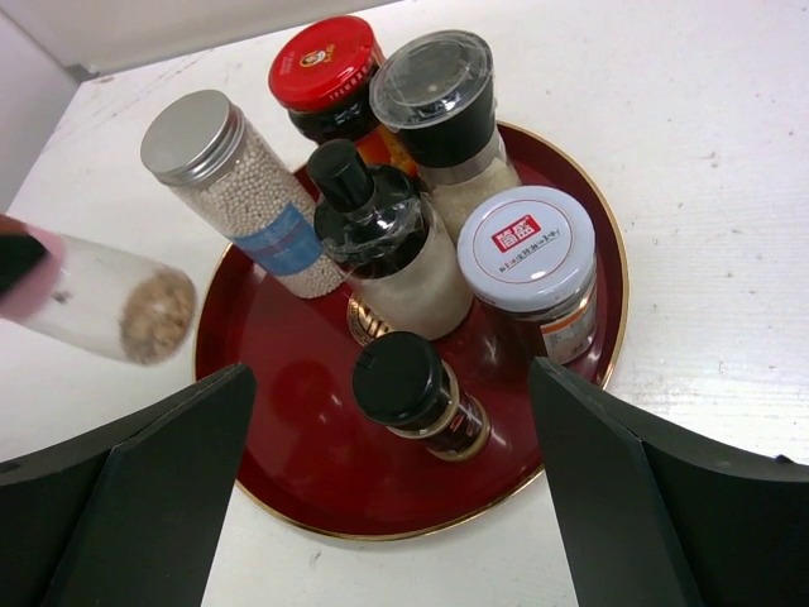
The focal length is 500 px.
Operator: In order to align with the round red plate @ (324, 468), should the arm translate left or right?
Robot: left
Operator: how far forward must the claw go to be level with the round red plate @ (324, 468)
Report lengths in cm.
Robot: 4.4 centimeters
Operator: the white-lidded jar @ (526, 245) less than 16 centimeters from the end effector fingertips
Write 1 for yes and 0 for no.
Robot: 1
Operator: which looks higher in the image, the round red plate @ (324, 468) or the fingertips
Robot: the fingertips
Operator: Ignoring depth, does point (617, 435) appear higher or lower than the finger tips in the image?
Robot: lower
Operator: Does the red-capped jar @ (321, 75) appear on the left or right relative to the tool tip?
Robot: left
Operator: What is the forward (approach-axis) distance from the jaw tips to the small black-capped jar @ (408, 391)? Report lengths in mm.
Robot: 23 millimeters
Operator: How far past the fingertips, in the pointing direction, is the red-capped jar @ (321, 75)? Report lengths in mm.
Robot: 184 millimeters
